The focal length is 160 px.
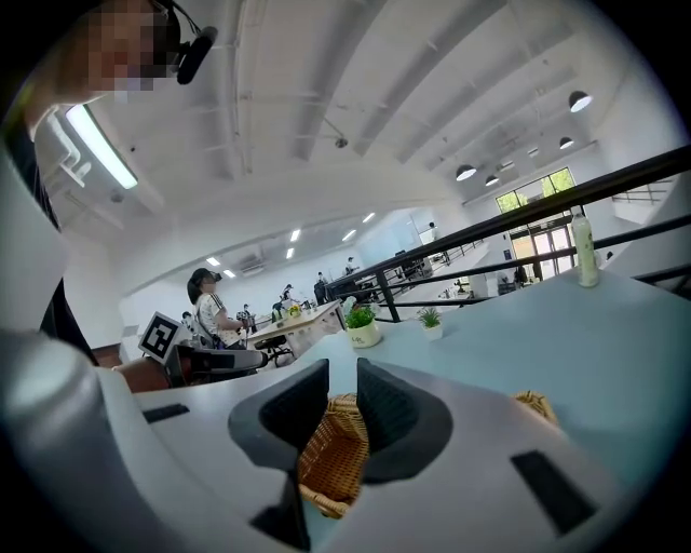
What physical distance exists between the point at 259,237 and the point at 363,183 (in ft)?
8.653

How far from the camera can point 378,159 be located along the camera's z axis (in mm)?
3724

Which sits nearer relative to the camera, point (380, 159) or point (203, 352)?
point (203, 352)

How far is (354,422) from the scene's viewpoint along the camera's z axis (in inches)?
7.83

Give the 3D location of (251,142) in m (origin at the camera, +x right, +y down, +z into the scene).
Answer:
(-1.437, -2.103, 1.853)

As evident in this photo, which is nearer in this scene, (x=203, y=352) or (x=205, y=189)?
(x=203, y=352)

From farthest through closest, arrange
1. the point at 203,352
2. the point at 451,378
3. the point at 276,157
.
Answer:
the point at 276,157 → the point at 451,378 → the point at 203,352

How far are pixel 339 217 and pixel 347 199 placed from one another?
0.510 m

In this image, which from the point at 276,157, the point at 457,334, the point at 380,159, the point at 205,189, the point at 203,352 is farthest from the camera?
the point at 380,159

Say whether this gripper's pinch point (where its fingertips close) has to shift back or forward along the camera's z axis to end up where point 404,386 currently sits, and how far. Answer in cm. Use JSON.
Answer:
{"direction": "back", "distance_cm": 3.8}

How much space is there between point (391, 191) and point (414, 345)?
170.57 inches

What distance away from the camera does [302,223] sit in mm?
2865

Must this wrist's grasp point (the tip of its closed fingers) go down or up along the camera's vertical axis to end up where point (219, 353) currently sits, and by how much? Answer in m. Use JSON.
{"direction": "down", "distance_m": 0.049}

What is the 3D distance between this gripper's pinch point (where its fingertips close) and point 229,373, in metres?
0.189

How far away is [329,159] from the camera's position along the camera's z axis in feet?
10.275

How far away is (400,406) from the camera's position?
6.4 centimetres

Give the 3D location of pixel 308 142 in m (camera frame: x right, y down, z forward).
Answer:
(-0.690, -2.576, 2.494)

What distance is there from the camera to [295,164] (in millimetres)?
2854

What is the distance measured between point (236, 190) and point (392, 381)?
135.49 inches

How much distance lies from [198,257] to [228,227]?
2.298 ft

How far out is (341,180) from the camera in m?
3.299

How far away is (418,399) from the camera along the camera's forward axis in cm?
5.8

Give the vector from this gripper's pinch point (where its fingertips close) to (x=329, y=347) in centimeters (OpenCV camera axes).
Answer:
(-6.1, 24.9, 58.9)

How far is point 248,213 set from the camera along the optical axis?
2.472 metres

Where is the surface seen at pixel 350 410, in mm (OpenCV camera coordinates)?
(8, 198, 207)

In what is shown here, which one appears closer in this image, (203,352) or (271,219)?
(203,352)

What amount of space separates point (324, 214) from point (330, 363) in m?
2.988
